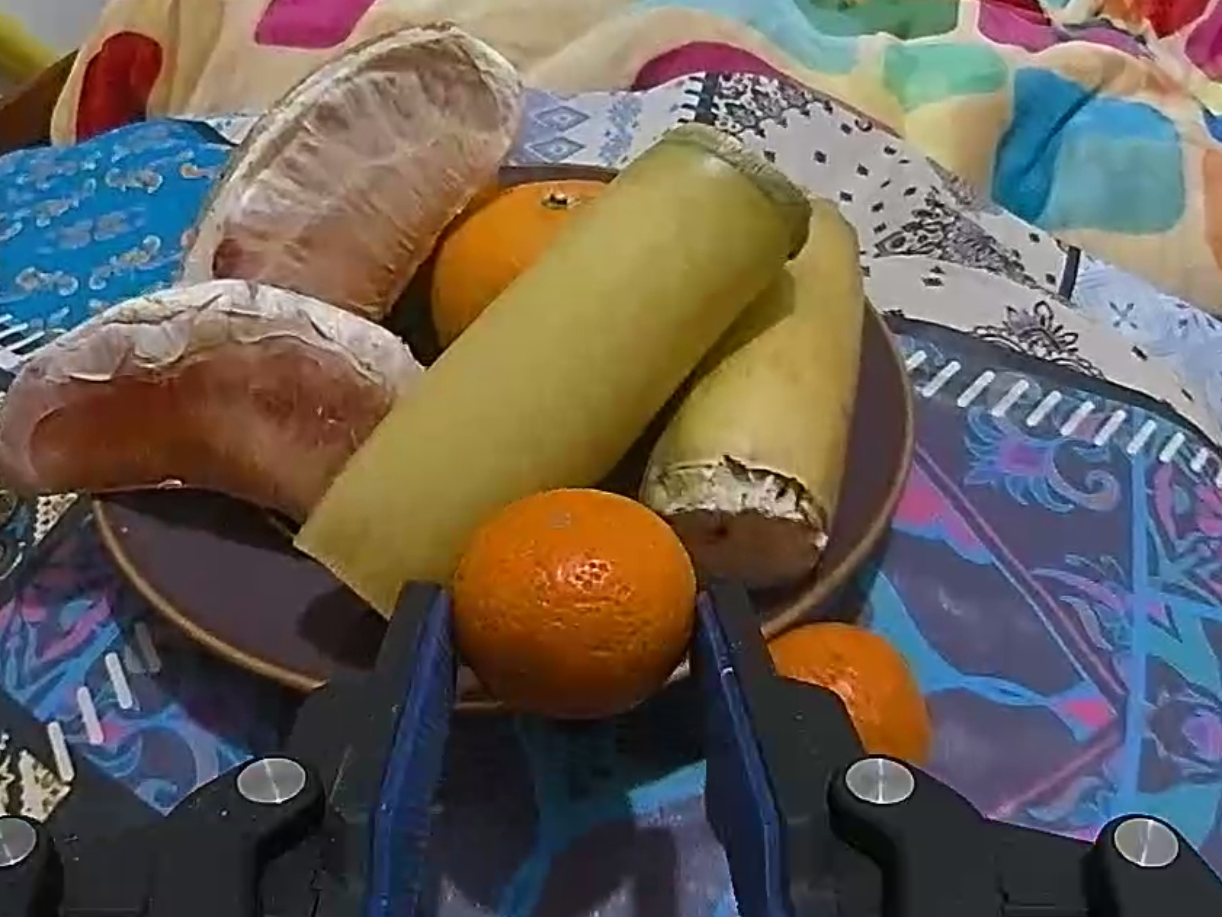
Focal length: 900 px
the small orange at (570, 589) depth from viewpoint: 0.110 metres
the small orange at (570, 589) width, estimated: 0.031 metres
